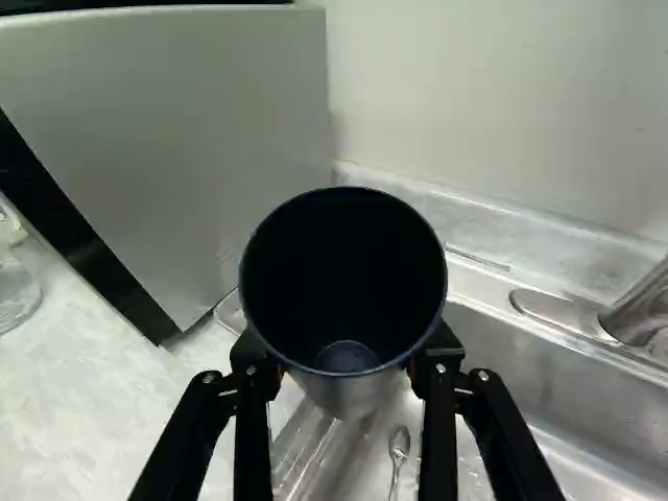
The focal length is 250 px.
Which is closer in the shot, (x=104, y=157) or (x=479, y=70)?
(x=104, y=157)

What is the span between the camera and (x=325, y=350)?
20.4 centimetres

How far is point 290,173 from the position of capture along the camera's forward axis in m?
0.38

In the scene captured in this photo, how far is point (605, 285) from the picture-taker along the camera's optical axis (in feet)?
1.23

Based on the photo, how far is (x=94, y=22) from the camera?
151 millimetres

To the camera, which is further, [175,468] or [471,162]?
[471,162]

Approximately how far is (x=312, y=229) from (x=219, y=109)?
8.26 inches

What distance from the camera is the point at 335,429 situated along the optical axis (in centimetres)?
26.6

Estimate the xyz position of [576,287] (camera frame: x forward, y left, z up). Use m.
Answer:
(0.395, -0.372, -0.042)

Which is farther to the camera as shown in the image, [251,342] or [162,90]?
[162,90]

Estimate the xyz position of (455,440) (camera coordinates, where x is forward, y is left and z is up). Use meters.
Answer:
(0.092, -0.041, -0.067)

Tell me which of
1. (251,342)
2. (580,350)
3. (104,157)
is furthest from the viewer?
(580,350)

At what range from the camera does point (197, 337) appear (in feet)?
1.10

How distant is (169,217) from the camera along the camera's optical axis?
0.800 feet

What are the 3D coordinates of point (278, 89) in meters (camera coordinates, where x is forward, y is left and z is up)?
(0.301, 0.083, 0.212)

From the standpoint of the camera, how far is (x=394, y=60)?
1.204ft

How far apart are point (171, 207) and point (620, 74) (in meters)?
0.51

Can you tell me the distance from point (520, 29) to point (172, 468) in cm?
48.1

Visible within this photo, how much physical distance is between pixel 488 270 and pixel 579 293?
0.447 feet

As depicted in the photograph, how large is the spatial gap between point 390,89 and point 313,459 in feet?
1.66

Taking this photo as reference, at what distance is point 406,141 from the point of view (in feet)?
1.41

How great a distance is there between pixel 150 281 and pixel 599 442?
2.141ft

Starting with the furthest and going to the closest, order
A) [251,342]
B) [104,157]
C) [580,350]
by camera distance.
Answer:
[580,350] > [104,157] > [251,342]
